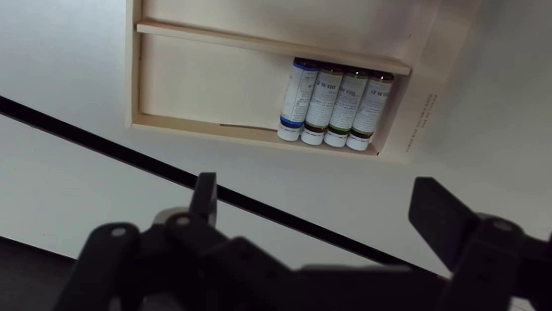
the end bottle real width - 2 centimetres
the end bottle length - 8 centimetres
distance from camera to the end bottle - 33 centimetres
